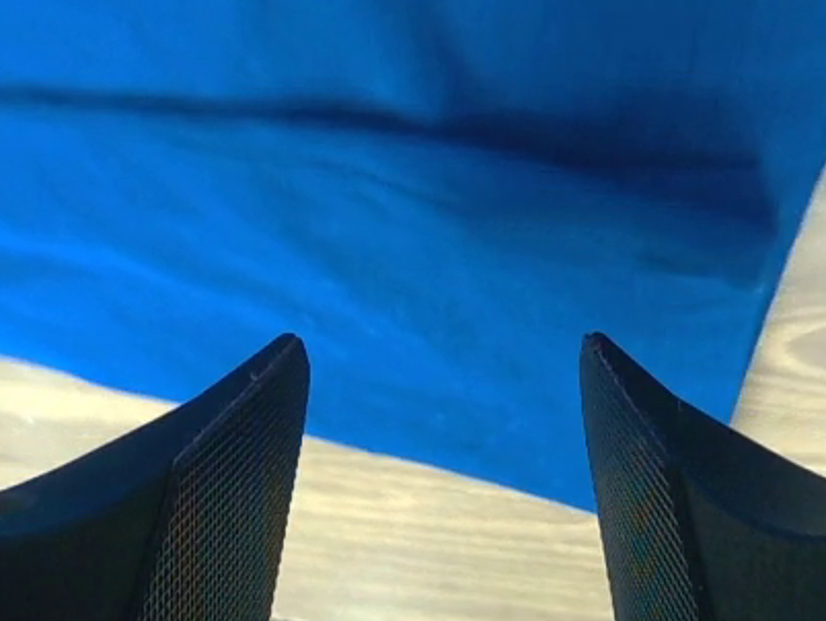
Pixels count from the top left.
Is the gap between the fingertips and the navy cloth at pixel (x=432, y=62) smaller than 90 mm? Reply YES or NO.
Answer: YES
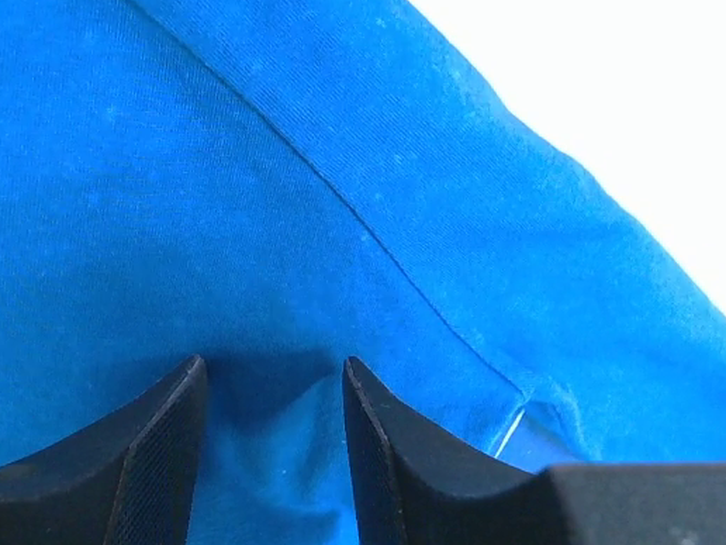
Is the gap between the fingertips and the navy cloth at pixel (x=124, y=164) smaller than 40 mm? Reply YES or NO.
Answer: NO
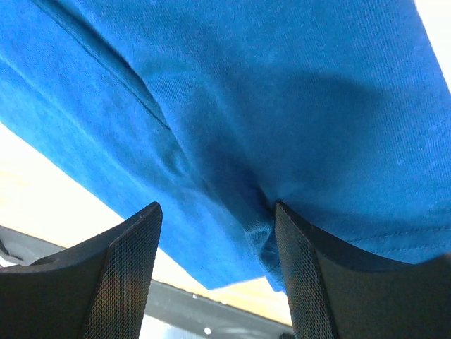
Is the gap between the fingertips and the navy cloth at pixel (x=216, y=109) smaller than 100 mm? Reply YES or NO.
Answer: YES
